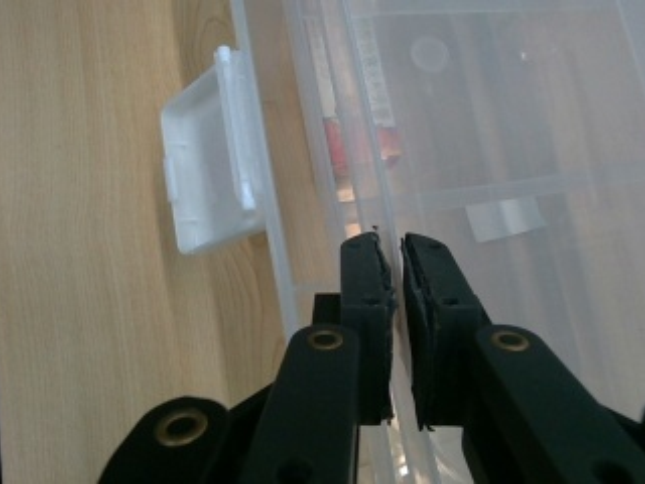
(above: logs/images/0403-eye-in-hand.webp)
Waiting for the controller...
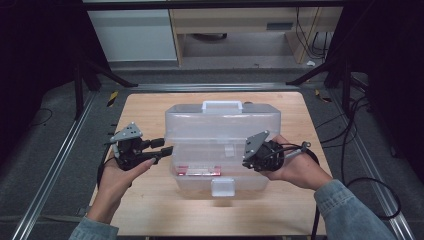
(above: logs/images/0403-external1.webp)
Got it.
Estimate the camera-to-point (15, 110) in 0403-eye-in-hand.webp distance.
23.9 centimetres
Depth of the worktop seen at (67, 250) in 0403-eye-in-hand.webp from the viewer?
23.0 centimetres
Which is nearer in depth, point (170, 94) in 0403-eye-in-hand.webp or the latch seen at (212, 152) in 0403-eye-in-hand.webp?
the latch seen at (212, 152) in 0403-eye-in-hand.webp
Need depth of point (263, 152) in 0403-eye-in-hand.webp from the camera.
15.2 centimetres
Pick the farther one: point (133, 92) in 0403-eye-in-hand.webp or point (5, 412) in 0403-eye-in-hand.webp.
point (133, 92) in 0403-eye-in-hand.webp
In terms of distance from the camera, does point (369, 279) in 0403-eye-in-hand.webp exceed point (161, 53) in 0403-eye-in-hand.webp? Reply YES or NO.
NO
